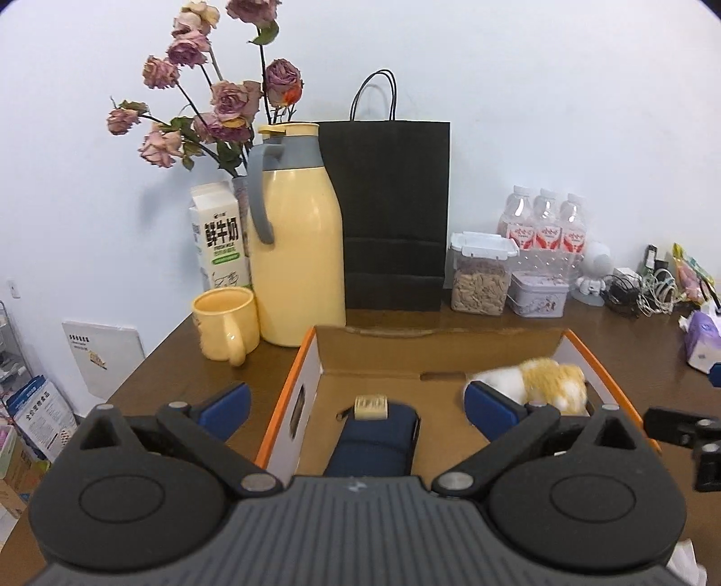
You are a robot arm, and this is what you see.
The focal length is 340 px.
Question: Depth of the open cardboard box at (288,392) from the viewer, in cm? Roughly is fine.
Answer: Around 29 centimeters.

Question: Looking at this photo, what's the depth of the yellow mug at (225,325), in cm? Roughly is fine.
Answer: About 41 centimeters.

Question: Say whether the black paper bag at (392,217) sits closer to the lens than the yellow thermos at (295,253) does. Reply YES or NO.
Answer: NO

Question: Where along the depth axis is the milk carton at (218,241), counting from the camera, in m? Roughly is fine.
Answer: I'd say 0.52 meters.

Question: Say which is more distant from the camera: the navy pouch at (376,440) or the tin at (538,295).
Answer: The tin lies farther out.

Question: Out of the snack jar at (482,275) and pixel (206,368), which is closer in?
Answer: Closer: pixel (206,368)

